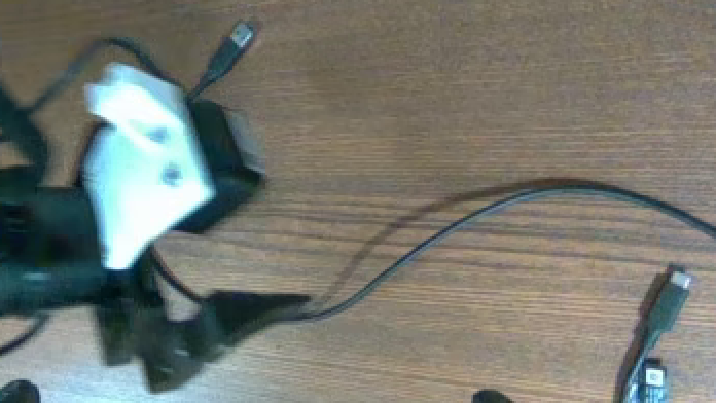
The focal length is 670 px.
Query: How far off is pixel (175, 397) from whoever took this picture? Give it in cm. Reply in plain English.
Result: Estimated at 46.4 centimetres.
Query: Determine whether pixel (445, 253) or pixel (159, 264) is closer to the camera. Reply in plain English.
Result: Pixel (445, 253) is nearer.
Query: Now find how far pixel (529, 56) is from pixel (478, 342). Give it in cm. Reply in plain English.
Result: I get 16.3 centimetres.
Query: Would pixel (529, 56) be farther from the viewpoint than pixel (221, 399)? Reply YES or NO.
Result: NO
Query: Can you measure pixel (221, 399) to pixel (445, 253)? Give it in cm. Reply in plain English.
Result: Roughly 18.5 centimetres.
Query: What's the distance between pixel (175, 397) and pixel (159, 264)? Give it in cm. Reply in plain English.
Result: Approximately 9.5 centimetres.
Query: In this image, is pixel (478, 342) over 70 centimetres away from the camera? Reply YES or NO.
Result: NO
